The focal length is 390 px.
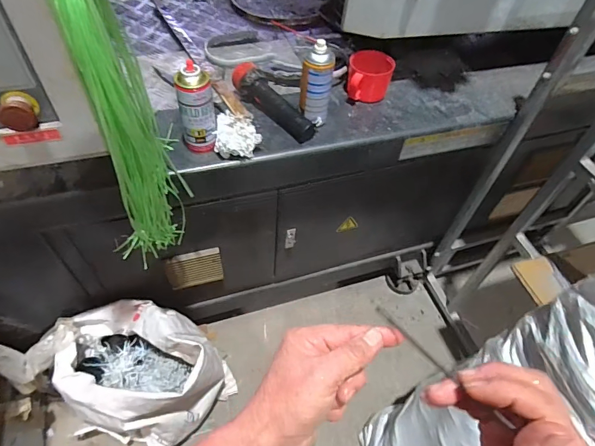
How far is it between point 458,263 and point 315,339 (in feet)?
4.372

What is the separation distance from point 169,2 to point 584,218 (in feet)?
5.615

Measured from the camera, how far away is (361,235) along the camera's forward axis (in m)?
1.390

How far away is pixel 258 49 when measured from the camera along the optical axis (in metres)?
1.072

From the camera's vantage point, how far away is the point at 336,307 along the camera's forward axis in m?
1.485

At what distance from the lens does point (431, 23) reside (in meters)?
0.897

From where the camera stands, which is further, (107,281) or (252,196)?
(107,281)

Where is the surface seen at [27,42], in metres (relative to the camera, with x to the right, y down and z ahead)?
(-0.303, -0.202, 0.440)

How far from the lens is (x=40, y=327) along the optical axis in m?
1.109

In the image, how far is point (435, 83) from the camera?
1.031 metres

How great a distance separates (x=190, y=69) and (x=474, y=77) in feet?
2.629

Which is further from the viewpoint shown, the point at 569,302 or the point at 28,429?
the point at 28,429

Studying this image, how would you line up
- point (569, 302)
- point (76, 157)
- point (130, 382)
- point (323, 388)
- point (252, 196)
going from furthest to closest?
point (130, 382), point (252, 196), point (569, 302), point (76, 157), point (323, 388)

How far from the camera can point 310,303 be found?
146.0cm

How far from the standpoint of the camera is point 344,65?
996mm

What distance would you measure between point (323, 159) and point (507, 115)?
485mm

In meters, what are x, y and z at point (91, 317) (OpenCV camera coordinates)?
(-0.555, 0.254, 1.056)

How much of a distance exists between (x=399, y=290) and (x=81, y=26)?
135.4 centimetres

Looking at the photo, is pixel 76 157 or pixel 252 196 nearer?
pixel 76 157

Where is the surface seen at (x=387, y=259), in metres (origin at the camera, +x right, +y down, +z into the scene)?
(0.338, 0.138, 1.465)

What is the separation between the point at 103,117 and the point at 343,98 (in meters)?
0.593

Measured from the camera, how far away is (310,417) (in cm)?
25.7

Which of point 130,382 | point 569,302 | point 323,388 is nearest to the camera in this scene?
point 323,388
